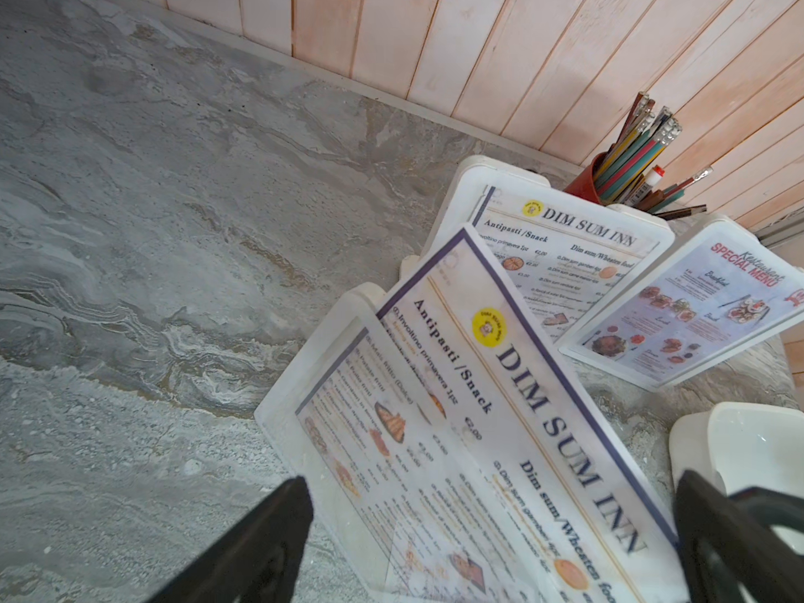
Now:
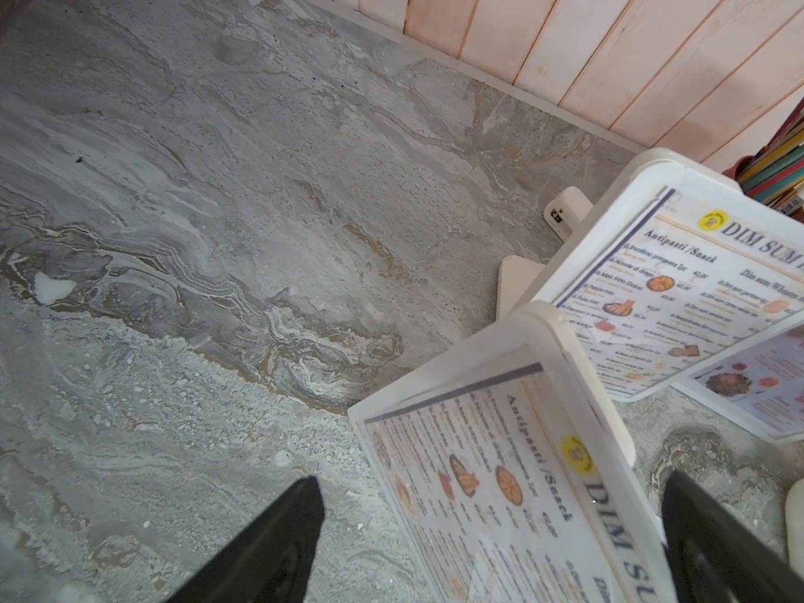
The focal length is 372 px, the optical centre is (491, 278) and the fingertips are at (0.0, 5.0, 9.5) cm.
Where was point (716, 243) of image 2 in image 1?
[542, 226]
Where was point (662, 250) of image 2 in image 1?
[503, 235]
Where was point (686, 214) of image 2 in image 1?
[510, 205]
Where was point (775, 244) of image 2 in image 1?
[586, 222]
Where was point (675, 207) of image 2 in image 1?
[500, 200]
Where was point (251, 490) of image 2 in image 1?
[161, 501]
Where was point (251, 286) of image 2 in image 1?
[145, 309]
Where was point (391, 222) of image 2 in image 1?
[289, 235]
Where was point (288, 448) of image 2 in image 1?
[197, 457]
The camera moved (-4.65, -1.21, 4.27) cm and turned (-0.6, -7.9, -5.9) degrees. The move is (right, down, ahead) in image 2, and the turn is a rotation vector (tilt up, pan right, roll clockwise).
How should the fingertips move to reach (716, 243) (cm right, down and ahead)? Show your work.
Same point in image 1: (542, 226)
Lens distortion: small
With the camera's turn undone = (542, 226) rotated by (0.6, 7.9, 5.9) degrees = (601, 229)
Disparity in x = 601 - 716 = -115 px
Pixels from centre = 601 - 491 = 110 px
Depth = (focal length * move right - pixels from centre * move ahead) / disparity = (372 * (-4.65) - 110 * 4.27) / (-115) = (-1729.8 - 469.7) / (-115) = -2199.5 / (-115) = 19.1 cm
Right of the camera = (x - centre x) * depth / focal length = (716 - 491) * 19.1 / 372 = 11.6 cm
Down from the camera = (y - centre y) * depth / focal length = (243 - 278) * 19.1 / 372 = -1.8 cm
From the fingertips = (right, down, depth) - fingertips = (11.6, -1.8, 19.1) - (0.0, 5.0, 9.5) = (11.6, -6.8, 9.6) cm
Would the fingertips close on that exact spot? no
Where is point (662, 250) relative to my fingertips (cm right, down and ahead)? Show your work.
Same point in image 1: (503, 235)
Lens distortion: small
With the camera's turn undone = (503, 235) rotated by (0.6, 7.9, 5.9) degrees = (560, 235)
Disparity in x = 560 - 662 = -102 px
Pixels from centre = 560 - 491 = 69 px
Depth = (focal length * move right - pixels from centre * move ahead) / disparity = (372 * (-4.65) - 69 * 4.27) / (-102) = (-1729.8 - 294.63) / (-102) = -2024.43 / (-102) = 19.8 cm
Right of the camera = (x - centre x) * depth / focal length = (662 - 491) * 19.8 / 372 = 9.1 cm
Down from the camera = (y - centre y) * depth / focal length = (250 - 278) * 19.8 / 372 = -1.5 cm
From the fingertips = (right, down, depth) - fingertips = (9.1, -1.5, 19.8) - (0.0, 5.0, 9.5) = (9.1, -6.5, 10.3) cm
Would the fingertips close on that exact spot? no
